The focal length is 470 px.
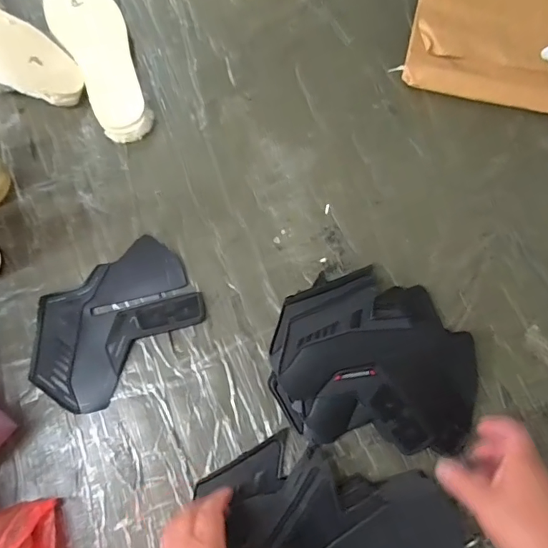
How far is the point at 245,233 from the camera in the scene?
0.551m

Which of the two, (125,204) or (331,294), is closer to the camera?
(331,294)

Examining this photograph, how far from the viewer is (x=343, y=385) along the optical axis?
18.73 inches

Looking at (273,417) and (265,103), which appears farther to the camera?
(265,103)

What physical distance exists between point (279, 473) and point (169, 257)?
262 mm

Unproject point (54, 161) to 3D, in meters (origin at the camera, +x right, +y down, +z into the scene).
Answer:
(-0.270, -0.139, 0.577)

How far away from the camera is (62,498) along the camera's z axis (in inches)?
18.13

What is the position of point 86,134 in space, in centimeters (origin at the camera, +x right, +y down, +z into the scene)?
(-23.4, -17.5, 58.8)

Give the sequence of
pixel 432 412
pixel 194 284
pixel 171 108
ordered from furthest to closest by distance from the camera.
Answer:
pixel 171 108
pixel 194 284
pixel 432 412

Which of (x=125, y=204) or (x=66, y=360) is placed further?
(x=125, y=204)

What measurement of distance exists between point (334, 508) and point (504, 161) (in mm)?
442

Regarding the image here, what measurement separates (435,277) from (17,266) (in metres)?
0.477

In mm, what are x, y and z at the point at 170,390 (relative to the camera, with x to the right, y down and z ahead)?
(-109, 124, 497)

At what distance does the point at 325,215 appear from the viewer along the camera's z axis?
0.561 metres

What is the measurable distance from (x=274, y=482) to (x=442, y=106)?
491 millimetres

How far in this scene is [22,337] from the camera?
1.677ft

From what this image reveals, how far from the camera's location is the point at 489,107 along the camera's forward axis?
59.7 centimetres

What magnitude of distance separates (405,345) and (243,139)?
1.035 ft

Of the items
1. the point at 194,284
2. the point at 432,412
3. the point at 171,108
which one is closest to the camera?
the point at 432,412

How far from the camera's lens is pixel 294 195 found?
56.7 centimetres

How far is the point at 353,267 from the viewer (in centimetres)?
54.2

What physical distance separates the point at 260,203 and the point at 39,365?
0.990 ft

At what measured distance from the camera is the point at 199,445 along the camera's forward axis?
48.0cm
